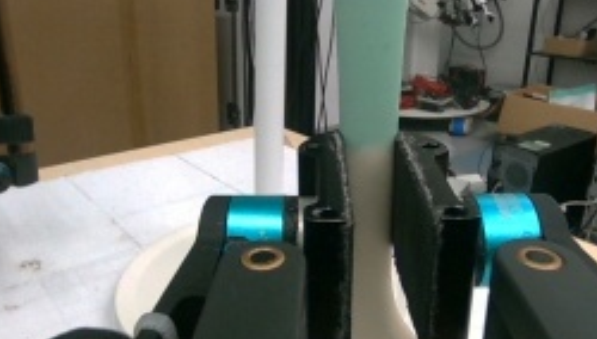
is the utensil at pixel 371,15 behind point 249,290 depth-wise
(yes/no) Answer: yes
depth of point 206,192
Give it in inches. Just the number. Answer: 21.7
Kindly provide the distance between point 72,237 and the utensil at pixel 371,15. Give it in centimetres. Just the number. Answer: 42.7
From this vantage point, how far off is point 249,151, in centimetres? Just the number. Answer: 67.3
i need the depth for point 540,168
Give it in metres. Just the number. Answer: 1.562
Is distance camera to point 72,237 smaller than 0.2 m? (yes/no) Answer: no
